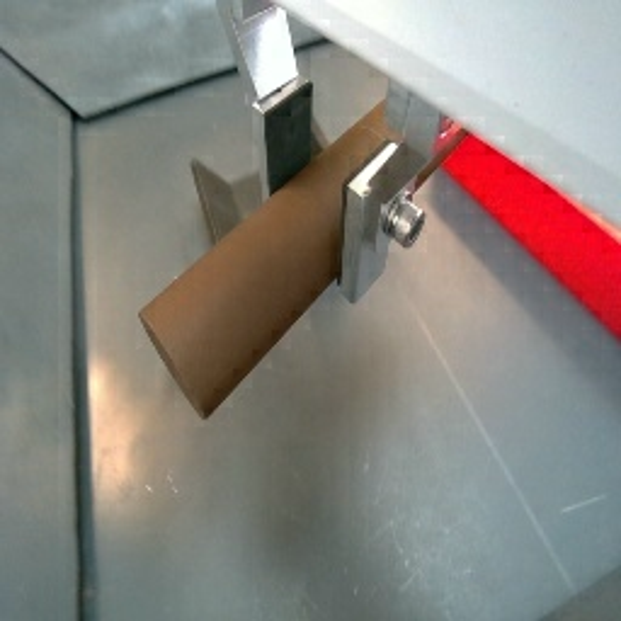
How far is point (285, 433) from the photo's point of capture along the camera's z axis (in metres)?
0.25

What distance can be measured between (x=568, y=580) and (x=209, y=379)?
0.21m

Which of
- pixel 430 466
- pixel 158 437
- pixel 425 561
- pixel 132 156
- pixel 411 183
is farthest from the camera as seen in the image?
pixel 132 156

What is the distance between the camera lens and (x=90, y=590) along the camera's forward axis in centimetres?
21.6

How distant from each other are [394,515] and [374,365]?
0.255 feet

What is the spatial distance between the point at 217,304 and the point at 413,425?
0.18 metres

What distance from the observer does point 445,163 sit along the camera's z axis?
358 mm

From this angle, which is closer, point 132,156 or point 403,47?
point 403,47

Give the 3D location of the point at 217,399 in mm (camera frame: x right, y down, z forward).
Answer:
(-25, 20, 112)

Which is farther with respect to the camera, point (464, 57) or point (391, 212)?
point (391, 212)

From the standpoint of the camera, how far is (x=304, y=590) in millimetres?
207

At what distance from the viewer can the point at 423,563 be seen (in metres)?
0.21

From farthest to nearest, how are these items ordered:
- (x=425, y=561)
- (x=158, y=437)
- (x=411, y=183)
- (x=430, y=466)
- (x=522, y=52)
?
(x=158, y=437)
(x=430, y=466)
(x=425, y=561)
(x=411, y=183)
(x=522, y=52)

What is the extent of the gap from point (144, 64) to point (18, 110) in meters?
0.14

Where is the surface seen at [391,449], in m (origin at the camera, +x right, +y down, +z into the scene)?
(0.056, 0.067, 0.240)

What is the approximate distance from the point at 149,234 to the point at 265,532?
9.17 inches

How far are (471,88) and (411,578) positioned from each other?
0.20 m

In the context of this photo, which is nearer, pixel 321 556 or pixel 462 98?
pixel 462 98

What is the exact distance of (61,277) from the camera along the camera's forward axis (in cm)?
31.4

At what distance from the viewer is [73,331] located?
0.30 m

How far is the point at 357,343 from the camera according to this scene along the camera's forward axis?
10.99 inches

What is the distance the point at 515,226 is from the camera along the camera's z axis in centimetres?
30.9

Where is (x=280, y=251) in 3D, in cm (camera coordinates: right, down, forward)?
(-0.7, -1.4, 12.2)
